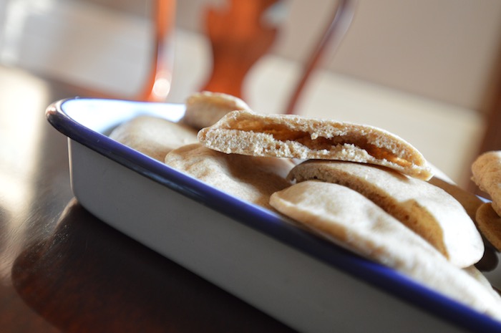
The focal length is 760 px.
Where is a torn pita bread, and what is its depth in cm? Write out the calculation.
Position in the image: (312, 141)
Edges: (200, 130), (424, 158)
Size in pixels = sqrt((424 - 200)**2 + (158 - 130)**2) = 226 px
Actual size ~ 13.0 cm
Depth = focal length * actual size / size in pixels = 760 * 13.0 / 226 = 43.7 cm
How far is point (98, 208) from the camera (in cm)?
42.8
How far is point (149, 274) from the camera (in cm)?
39.5
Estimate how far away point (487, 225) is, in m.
0.46
